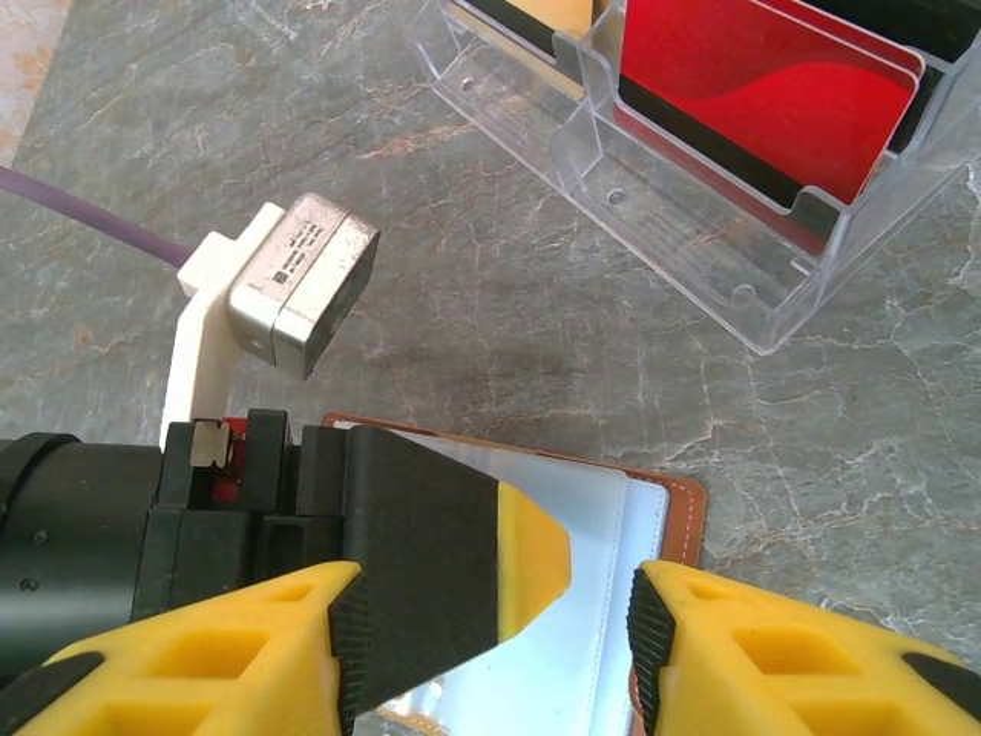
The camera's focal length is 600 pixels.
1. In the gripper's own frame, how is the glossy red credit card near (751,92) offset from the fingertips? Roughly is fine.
Go 0.07 meters right, 0.07 meters up and 0.10 meters forward.
